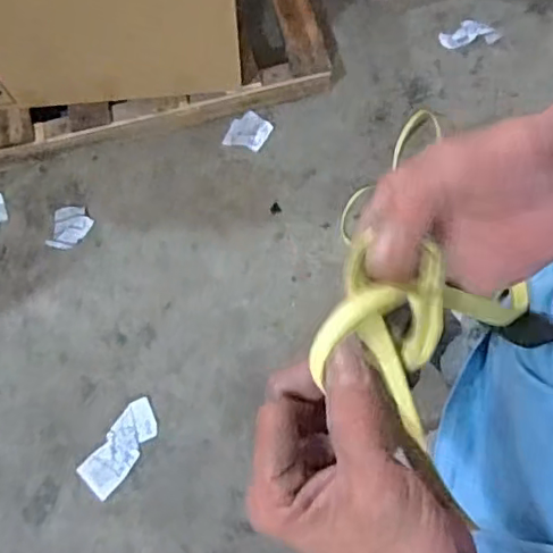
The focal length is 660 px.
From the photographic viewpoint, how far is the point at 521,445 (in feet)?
1.401

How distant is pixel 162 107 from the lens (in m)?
1.426

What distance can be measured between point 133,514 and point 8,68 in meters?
0.892

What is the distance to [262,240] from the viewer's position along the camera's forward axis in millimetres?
1387

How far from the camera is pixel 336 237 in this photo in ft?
4.554

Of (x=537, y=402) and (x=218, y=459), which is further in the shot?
(x=218, y=459)

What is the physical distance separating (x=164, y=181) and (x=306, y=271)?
0.392 meters

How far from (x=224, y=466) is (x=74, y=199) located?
65.1 centimetres

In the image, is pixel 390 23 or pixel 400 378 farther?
pixel 390 23

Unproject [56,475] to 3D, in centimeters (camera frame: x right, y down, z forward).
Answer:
(-42.3, 36.9, 134.2)

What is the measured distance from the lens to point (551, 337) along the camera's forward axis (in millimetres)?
394

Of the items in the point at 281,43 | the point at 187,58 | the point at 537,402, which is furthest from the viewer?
the point at 281,43

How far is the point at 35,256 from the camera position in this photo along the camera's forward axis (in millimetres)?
1427

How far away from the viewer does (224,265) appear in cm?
139.7

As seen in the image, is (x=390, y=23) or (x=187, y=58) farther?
(x=390, y=23)

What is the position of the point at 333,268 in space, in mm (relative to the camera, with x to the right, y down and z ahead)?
(119, -24, 1412)

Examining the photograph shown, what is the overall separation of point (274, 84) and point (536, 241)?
1.200 m

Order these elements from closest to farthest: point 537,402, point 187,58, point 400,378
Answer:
point 400,378, point 537,402, point 187,58

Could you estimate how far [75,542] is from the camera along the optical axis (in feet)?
4.327

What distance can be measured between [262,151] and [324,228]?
0.260 meters

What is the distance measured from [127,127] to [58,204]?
231mm

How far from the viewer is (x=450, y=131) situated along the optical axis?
4.783 feet

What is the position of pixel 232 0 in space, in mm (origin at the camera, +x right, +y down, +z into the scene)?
(-82, -509, 1147)
